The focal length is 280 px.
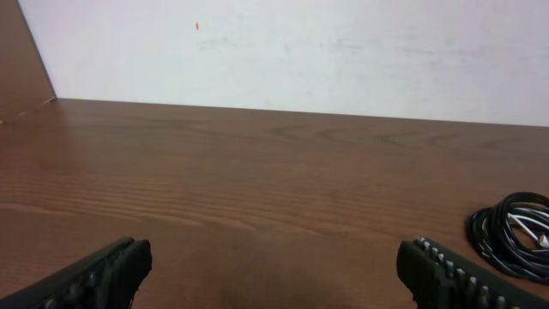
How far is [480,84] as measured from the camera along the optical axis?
1.837 ft

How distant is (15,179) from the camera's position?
1.268ft

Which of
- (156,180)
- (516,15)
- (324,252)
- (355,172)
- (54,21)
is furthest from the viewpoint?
(54,21)

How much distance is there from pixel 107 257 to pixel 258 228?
0.256 m

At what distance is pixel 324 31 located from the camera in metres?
0.529

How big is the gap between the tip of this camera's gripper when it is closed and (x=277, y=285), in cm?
19.2

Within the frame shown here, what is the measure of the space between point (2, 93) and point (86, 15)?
0.220 m

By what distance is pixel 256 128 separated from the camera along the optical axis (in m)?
0.542

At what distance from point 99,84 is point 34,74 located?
0.127m

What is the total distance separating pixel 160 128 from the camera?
20.90 inches

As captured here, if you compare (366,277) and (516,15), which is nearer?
(366,277)

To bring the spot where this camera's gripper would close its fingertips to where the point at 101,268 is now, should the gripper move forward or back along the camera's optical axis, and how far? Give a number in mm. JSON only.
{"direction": "back", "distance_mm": 24}

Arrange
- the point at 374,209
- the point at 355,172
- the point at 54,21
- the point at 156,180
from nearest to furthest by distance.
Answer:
1. the point at 374,209
2. the point at 156,180
3. the point at 355,172
4. the point at 54,21

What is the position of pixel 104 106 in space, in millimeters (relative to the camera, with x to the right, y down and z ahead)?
(-384, -109, 616)

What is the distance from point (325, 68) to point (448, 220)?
14.04 inches

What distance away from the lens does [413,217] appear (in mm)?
347

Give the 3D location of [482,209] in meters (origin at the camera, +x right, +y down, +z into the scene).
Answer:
(0.272, 0.072, 0.364)

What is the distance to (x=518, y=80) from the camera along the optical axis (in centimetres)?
55.1

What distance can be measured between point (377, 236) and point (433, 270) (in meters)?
0.263

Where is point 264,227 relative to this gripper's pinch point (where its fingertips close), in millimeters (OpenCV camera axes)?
(-13, 51, 232)

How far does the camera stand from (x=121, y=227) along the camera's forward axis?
319 millimetres

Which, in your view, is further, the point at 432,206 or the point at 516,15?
the point at 516,15

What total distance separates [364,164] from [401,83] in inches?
9.22

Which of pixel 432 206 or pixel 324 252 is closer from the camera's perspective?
pixel 324 252

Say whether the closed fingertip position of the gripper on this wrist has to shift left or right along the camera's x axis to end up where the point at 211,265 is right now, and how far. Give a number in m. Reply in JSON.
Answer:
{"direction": "left", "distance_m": 0.065}

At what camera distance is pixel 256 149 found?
0.476 m

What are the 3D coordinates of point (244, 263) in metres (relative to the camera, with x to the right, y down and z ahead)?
(-0.032, 0.111, 0.284)
